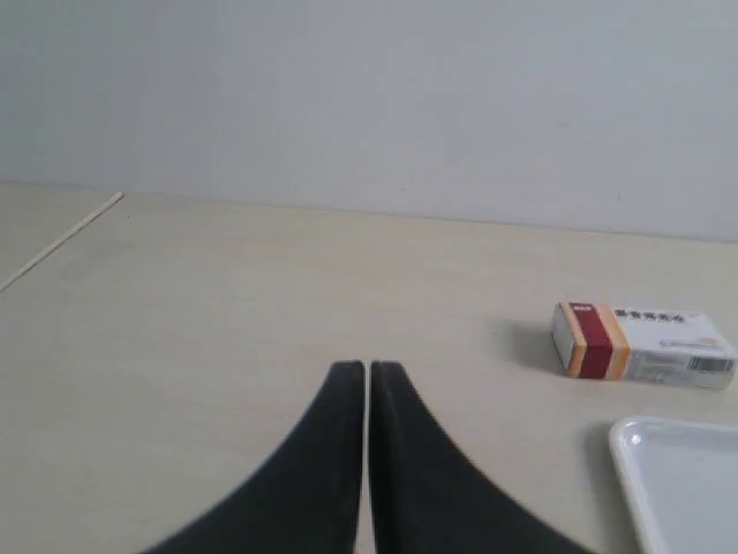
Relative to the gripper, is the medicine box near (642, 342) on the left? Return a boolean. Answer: False
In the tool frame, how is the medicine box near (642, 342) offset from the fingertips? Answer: Right by 8.2 in, down by 5.8 in, forward by 11.2 in
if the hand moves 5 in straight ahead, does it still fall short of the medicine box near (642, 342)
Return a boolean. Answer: True
